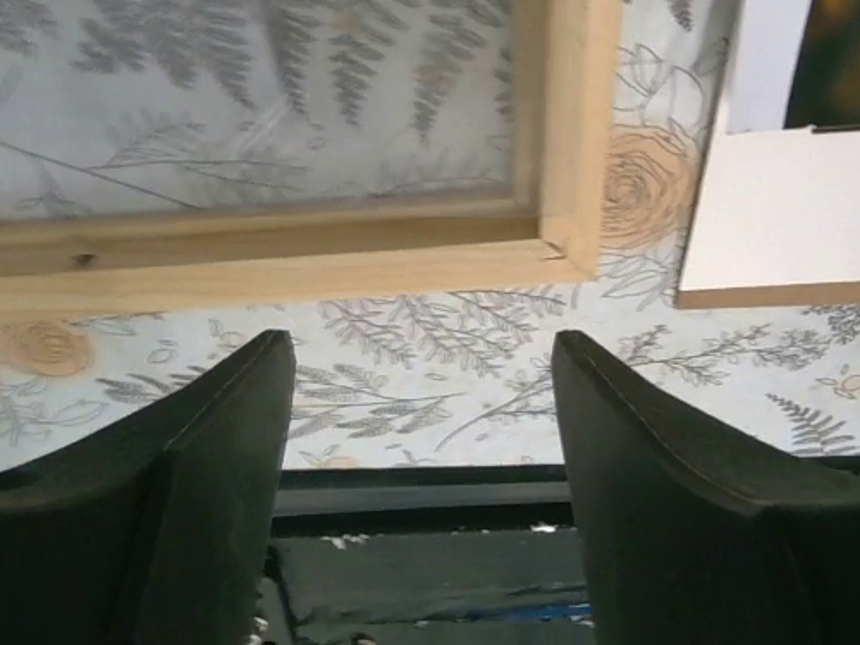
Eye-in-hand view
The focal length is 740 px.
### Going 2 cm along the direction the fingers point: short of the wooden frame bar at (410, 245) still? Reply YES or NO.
YES

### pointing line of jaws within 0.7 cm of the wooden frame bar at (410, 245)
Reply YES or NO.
NO

